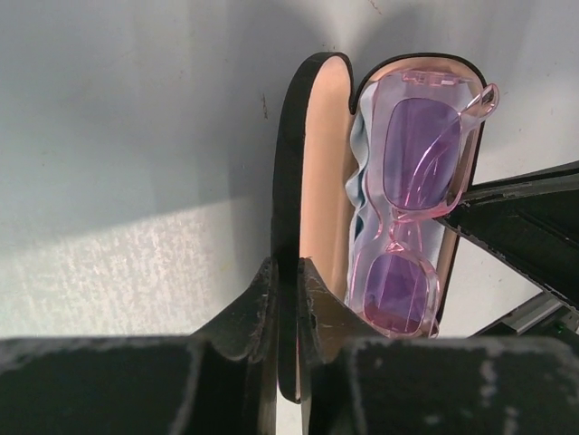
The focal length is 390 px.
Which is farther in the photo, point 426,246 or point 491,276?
point 491,276

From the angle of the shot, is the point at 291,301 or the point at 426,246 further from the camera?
the point at 426,246

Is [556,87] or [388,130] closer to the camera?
[388,130]

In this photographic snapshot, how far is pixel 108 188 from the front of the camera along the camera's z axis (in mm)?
141

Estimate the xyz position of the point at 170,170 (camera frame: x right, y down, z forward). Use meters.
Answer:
(-0.046, -0.018, 0.151)

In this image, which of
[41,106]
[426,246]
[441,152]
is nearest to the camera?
[41,106]

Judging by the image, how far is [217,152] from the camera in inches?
6.23

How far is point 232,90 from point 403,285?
12.7 centimetres

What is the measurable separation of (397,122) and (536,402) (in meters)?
0.15

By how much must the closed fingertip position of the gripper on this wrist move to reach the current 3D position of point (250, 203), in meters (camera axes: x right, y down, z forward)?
(-0.018, -0.025, 0.027)

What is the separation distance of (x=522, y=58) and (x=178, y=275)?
0.24 metres

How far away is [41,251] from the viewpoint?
13.7 cm

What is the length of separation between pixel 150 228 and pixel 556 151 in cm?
32.7

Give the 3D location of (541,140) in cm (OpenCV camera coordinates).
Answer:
(19.5, -5.9, 29.7)

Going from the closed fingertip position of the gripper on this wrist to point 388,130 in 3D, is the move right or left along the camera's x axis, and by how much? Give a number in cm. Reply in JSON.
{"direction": "right", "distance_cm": 4.3}

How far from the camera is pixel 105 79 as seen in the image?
0.13m

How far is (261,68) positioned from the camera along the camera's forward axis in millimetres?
154

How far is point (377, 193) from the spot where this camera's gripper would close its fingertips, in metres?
0.06

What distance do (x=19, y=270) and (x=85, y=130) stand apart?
0.178 ft

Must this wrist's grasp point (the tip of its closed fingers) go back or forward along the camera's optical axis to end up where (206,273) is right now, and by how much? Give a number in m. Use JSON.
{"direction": "forward", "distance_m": 0.029}

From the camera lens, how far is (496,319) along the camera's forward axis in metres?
0.39

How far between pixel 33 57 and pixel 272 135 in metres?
0.09

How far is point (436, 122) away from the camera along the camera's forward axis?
0.16 meters

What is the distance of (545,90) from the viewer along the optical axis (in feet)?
0.89

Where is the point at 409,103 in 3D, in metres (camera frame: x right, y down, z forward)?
(0.051, -0.048, 0.165)

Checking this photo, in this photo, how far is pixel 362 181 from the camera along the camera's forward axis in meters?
0.18

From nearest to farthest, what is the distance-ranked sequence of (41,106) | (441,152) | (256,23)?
(41,106) < (256,23) < (441,152)
